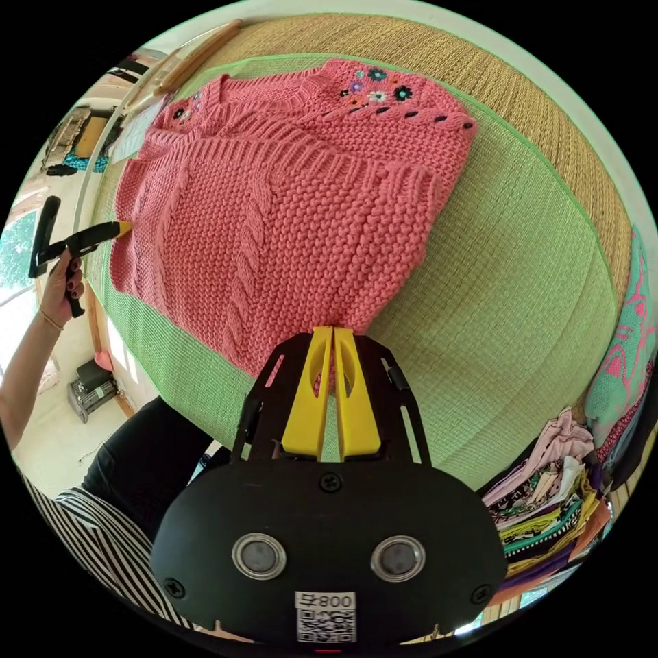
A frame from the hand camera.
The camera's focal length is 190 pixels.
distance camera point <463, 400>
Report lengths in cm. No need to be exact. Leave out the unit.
22
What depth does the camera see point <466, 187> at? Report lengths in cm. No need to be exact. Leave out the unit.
14
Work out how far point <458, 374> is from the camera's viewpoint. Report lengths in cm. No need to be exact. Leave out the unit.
21
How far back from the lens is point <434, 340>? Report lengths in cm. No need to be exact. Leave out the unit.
20
